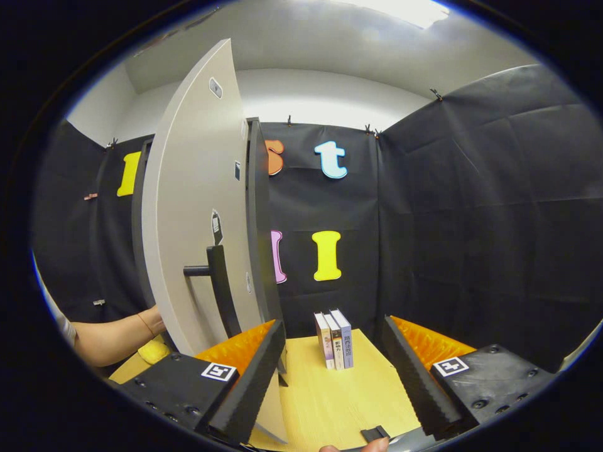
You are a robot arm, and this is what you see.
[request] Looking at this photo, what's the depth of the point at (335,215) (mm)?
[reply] 1019
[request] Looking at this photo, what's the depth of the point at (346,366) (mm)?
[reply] 517
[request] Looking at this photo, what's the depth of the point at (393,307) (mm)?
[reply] 879
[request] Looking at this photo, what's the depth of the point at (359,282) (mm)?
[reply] 1027
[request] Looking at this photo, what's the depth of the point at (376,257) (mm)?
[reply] 1042
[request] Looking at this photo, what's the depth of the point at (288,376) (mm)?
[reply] 491
